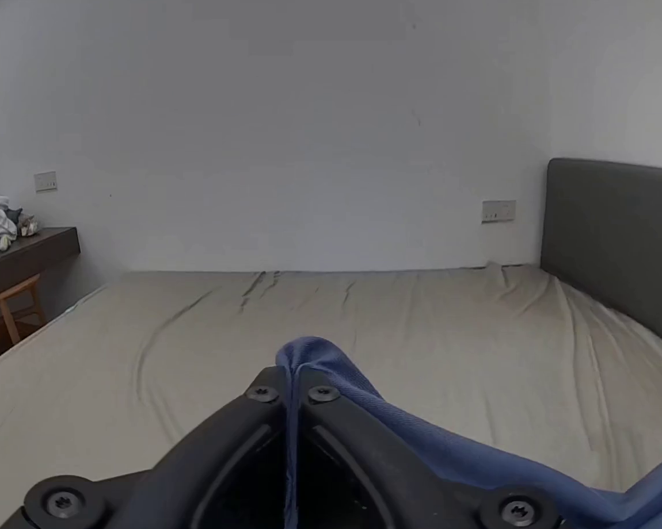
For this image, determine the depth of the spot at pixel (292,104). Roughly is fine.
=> Its depth is about 116cm.
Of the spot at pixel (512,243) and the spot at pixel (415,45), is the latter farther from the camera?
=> No.
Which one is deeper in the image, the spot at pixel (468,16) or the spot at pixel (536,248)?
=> The spot at pixel (536,248) is the farther one.
